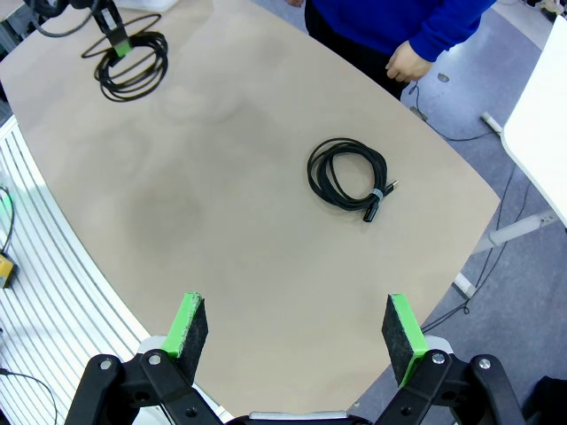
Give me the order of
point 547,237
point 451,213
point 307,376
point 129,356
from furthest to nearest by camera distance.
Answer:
point 547,237, point 129,356, point 451,213, point 307,376

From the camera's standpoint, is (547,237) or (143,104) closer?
(143,104)

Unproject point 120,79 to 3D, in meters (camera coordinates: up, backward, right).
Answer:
(0.290, -0.560, -0.337)

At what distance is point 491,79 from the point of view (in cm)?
174.9

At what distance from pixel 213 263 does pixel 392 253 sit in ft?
0.912

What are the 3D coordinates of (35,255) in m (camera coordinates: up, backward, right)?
(-0.085, -0.591, -0.583)

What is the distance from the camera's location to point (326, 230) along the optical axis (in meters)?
0.492

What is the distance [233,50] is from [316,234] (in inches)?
16.09

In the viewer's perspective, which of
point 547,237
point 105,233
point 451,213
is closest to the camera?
point 105,233

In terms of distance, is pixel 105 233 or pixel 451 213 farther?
pixel 451 213

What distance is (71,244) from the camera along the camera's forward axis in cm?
60.2

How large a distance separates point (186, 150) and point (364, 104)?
333 millimetres

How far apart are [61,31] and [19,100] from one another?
0.778 ft

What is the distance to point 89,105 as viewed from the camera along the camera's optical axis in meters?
0.539

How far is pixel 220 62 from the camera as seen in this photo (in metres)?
0.577

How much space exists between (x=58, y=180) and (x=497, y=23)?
3179mm

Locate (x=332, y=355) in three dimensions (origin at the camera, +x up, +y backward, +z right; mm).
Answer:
(-200, -440, 72)

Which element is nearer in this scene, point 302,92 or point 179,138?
point 179,138

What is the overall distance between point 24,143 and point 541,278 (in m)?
2.353

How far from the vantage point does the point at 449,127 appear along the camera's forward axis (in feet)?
5.274

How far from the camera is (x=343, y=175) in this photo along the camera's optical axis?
1.702 ft

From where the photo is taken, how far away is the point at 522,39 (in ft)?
6.349

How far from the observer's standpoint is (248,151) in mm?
523
